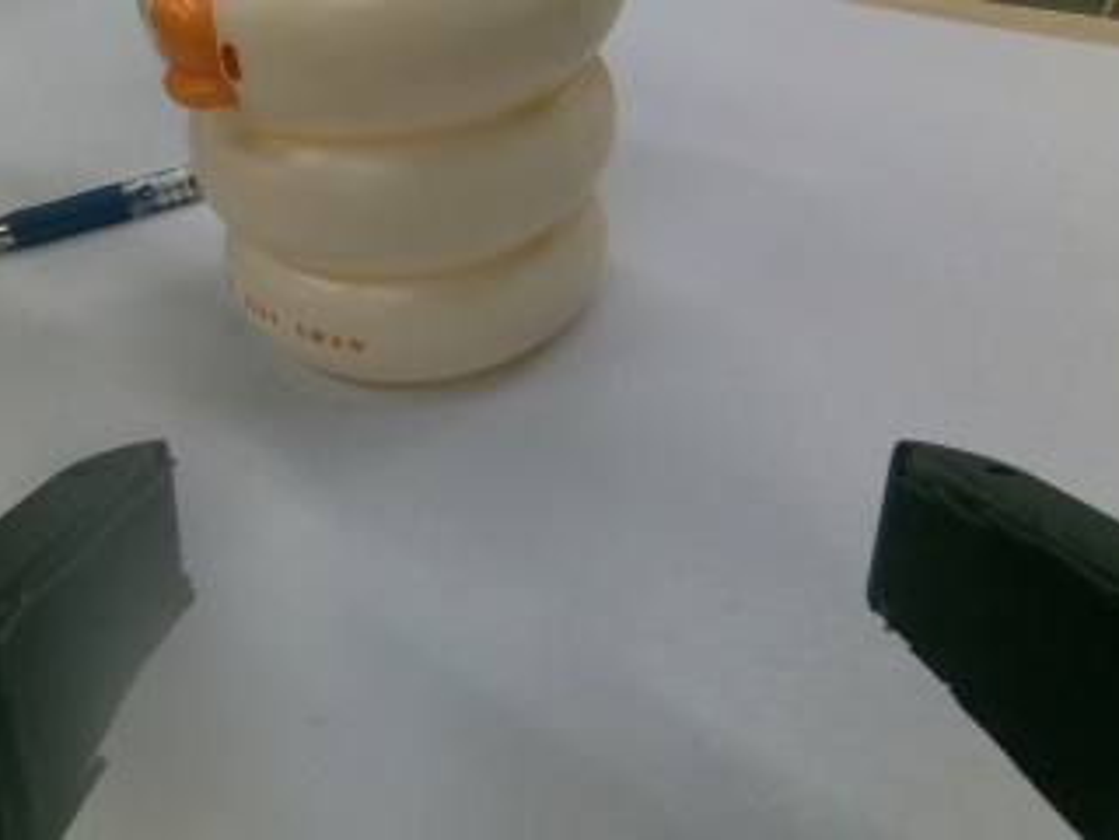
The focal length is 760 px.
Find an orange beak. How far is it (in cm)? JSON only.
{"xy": [190, 71], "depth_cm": 13.7}
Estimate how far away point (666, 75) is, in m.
0.314
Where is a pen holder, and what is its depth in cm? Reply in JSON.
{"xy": [400, 138], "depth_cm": 14.4}
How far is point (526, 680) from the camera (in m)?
0.136
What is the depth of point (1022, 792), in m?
0.117
